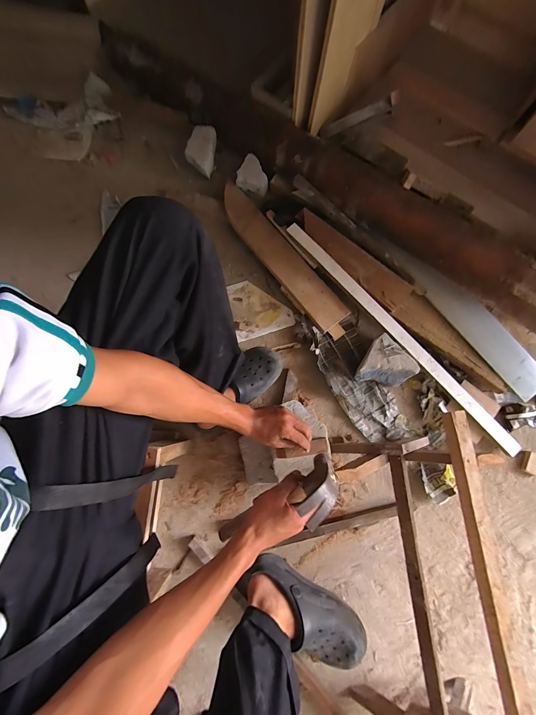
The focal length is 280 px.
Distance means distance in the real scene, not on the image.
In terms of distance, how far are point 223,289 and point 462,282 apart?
61.9 centimetres

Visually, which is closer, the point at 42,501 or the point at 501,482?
the point at 42,501

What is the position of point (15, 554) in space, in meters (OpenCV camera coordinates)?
(-0.250, 0.195, 0.273)

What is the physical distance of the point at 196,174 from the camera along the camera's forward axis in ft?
2.91

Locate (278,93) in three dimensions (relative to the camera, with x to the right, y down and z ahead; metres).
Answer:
(0.036, -0.885, 0.925)

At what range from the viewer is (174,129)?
910mm

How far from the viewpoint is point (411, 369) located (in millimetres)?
702

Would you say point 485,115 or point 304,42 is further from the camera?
point 485,115

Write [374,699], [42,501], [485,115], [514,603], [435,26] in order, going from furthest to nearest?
1. [485,115]
2. [435,26]
3. [514,603]
4. [374,699]
5. [42,501]

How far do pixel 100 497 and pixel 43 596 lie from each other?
0.10 meters

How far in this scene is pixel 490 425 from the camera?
0.70m

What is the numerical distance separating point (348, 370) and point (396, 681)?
27.61 inches

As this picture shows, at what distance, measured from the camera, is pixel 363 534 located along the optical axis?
672mm

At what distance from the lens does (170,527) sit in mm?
675

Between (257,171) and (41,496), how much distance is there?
0.92 meters

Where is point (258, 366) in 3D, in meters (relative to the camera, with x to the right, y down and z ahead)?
(-0.024, 0.022, 0.702)

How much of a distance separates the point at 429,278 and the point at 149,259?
0.71 meters

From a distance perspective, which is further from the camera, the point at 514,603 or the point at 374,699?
the point at 514,603

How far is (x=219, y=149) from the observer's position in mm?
924

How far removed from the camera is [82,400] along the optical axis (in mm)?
282

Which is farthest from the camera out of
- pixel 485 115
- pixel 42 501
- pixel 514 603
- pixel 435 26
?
pixel 485 115

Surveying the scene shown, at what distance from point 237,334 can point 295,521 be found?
1.652 ft
